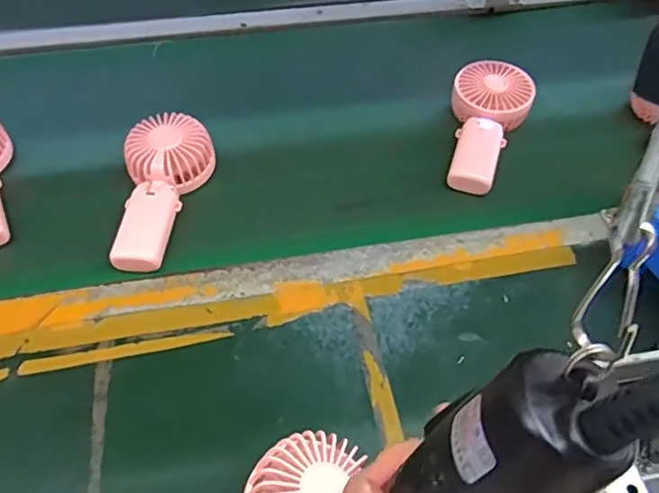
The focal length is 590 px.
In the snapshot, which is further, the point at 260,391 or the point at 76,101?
the point at 76,101

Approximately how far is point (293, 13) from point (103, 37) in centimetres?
25.8

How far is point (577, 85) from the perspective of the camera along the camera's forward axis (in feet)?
2.376

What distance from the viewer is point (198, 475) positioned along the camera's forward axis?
42.2 cm

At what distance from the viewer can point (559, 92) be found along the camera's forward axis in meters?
0.718

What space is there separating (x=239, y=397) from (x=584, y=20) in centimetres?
69.3

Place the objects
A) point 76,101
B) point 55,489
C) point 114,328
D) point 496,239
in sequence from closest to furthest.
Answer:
1. point 55,489
2. point 114,328
3. point 496,239
4. point 76,101

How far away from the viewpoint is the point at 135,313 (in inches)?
20.02

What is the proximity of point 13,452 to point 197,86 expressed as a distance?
1.517ft

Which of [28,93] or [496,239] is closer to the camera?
[496,239]

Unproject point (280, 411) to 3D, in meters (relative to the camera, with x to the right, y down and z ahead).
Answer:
(-0.037, 0.126, 0.453)

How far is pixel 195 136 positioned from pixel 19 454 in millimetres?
327

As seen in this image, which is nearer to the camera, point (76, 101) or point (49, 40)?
point (76, 101)

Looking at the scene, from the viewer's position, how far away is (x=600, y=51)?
0.765 m

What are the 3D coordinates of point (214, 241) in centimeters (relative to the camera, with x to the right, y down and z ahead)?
(-10.9, -0.5, 56.4)

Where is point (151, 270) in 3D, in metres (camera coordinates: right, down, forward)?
(-0.161, 0.022, 0.538)

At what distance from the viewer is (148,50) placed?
766mm

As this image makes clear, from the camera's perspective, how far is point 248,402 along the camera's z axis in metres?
0.457

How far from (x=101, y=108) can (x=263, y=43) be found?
22.7 centimetres

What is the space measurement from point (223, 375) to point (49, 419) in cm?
13.3

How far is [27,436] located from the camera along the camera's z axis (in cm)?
44.1

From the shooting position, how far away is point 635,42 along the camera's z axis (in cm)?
76.6

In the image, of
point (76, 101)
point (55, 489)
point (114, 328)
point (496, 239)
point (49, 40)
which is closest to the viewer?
point (55, 489)
